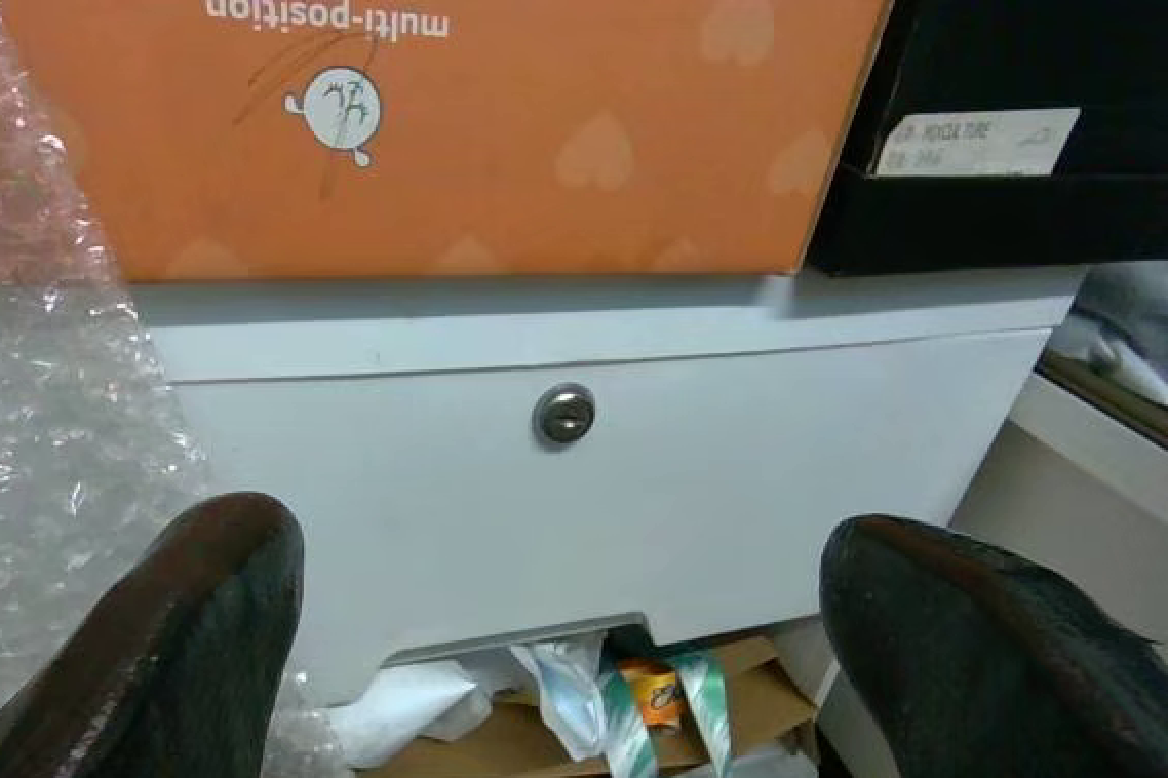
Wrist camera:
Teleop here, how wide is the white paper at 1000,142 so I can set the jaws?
1.9cm.
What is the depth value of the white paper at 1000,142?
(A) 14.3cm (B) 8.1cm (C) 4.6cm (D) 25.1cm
D
